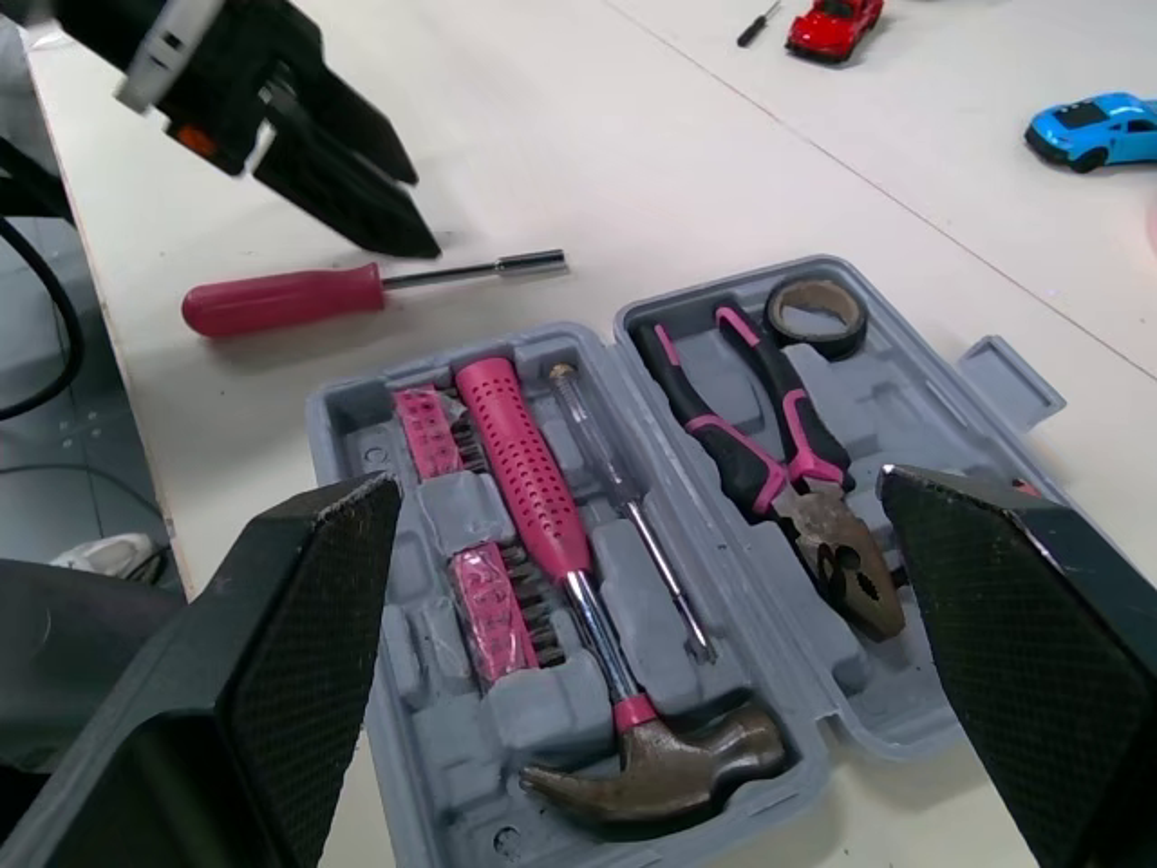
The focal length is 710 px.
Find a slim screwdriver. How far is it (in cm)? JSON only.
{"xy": [230, 308], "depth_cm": 31.2}
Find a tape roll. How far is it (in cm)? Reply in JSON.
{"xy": [818, 297], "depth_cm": 31.5}
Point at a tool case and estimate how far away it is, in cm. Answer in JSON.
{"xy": [452, 742], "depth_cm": 20.2}
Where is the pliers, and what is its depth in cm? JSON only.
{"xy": [798, 492], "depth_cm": 25.4}
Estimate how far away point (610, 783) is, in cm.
19.0
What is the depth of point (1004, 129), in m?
0.425
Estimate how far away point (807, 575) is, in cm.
22.8
